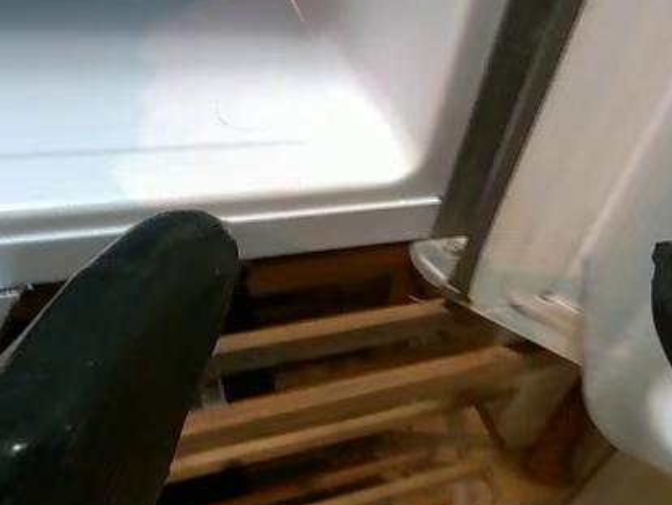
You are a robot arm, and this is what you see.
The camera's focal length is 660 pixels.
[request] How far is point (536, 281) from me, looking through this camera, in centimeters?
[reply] Approximately 22.9 centimeters
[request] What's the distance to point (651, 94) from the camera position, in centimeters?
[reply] Approximately 16.2 centimeters
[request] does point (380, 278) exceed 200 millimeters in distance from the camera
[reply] Yes
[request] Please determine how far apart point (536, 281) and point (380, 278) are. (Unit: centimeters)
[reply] Approximately 7.9 centimeters
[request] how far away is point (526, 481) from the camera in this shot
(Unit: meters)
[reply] Approximately 0.439 meters
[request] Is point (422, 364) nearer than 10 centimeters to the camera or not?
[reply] No
